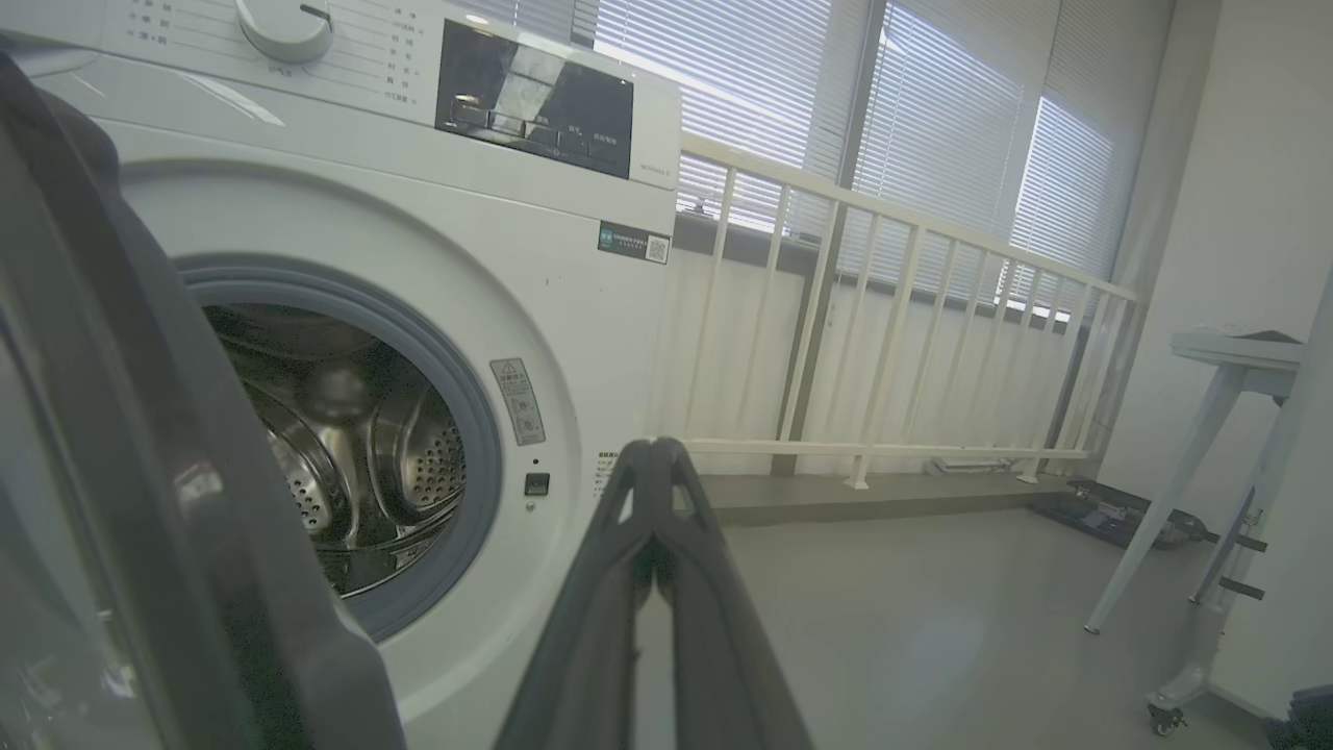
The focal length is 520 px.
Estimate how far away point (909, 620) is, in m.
1.09
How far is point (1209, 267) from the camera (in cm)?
189.7
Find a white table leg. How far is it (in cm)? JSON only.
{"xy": [1229, 378], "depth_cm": 102.4}
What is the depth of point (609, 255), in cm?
41.5
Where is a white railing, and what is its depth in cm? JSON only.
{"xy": [1002, 363], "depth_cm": 178.1}
